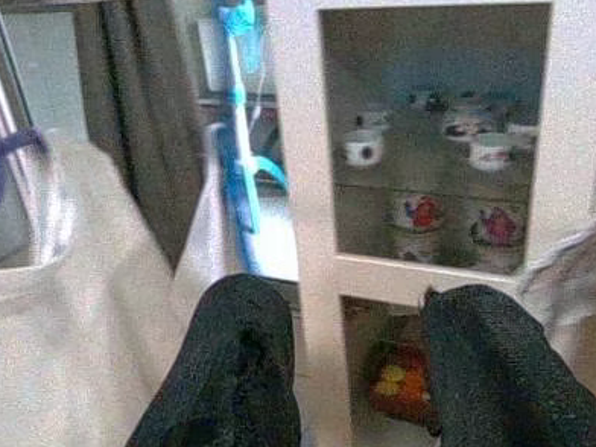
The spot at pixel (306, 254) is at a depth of 85.1 cm.
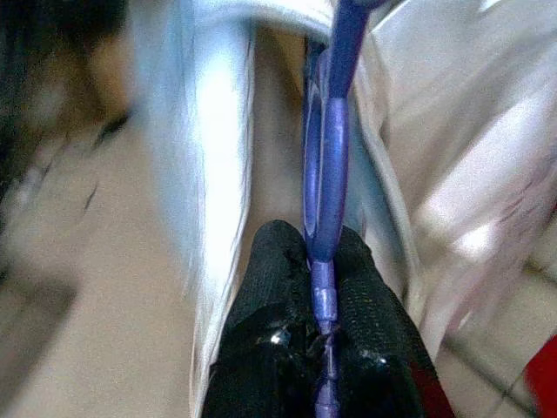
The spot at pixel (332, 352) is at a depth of 6.3 cm.
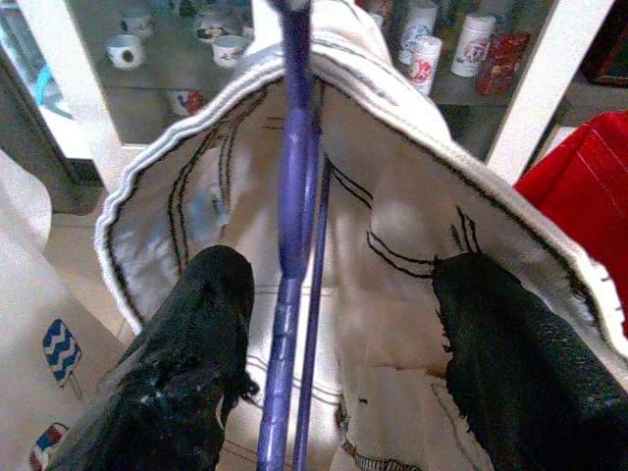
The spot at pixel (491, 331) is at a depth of 7.3 cm.
